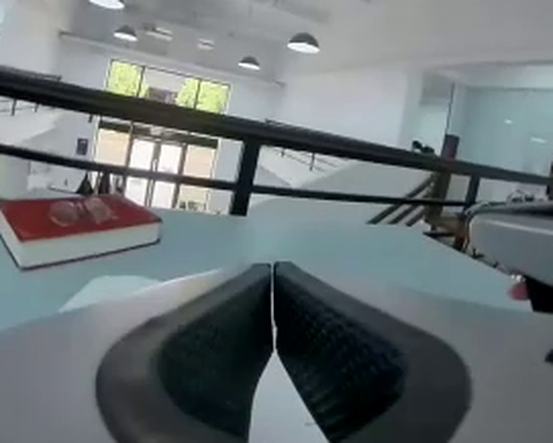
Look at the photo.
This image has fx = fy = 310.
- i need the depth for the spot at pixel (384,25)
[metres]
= 4.495
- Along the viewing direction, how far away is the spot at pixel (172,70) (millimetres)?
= 5862
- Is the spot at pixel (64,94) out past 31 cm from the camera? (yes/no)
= yes
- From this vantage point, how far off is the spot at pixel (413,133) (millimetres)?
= 4628
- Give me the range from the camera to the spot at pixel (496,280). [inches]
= 29.8
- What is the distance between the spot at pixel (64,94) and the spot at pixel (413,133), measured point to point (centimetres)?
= 494.4
